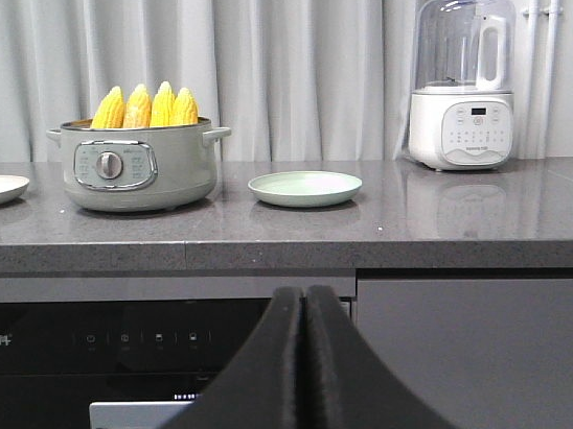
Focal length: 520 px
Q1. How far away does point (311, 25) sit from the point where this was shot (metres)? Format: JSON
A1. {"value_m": 1.190}

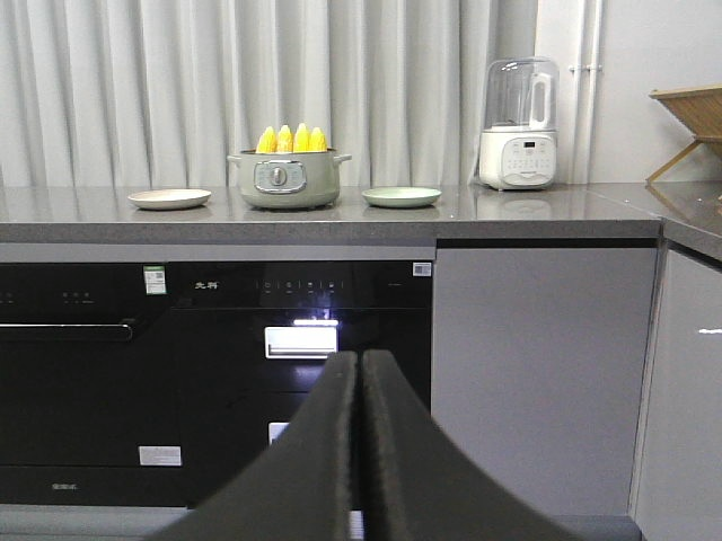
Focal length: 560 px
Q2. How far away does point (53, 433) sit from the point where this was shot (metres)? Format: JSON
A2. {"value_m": 1.344}

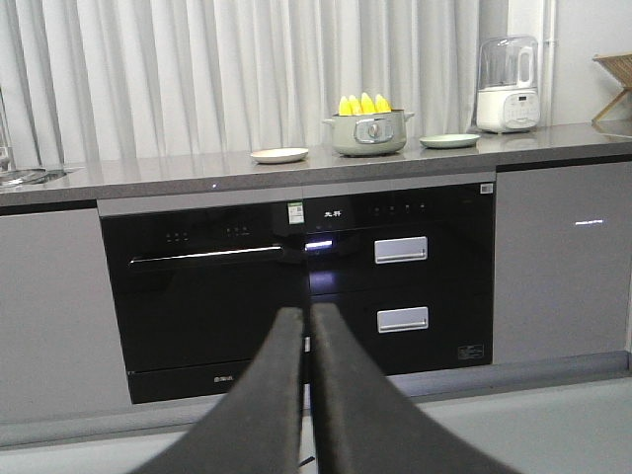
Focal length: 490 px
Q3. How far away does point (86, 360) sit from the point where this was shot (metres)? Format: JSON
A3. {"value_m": 1.510}

